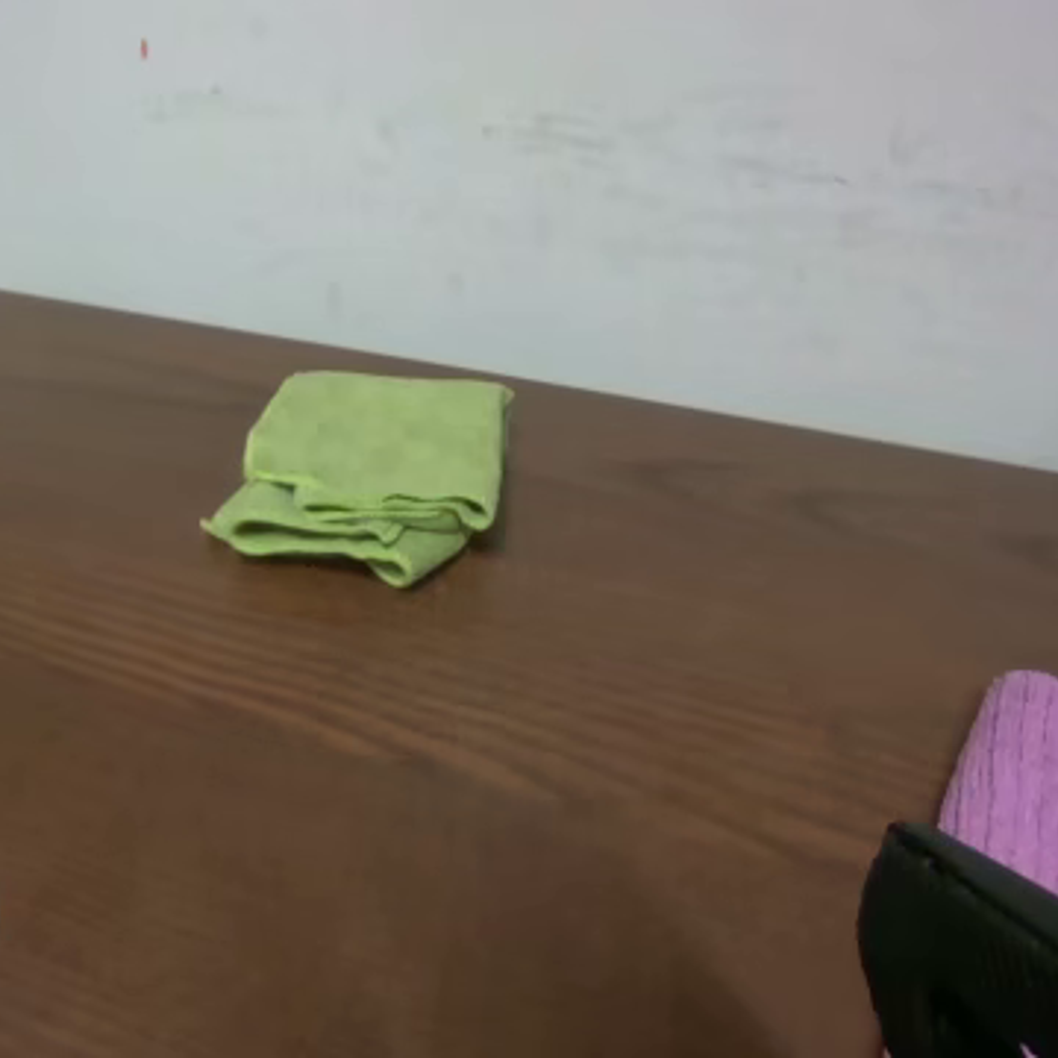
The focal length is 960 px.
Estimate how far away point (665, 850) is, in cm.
31.0
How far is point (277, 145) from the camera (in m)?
0.63
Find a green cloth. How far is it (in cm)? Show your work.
Position in the image: (374, 451)
Endpoints: (246, 463), (497, 490)
Apparent size = sqrt((497 - 246)^2 + (490 - 463)^2) = 252 px
Actual size ≈ 11.6 cm
Depth = focal length * actual size / apparent size = 960 * 11.6 / 252 = 44.2 cm
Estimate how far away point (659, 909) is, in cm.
29.2
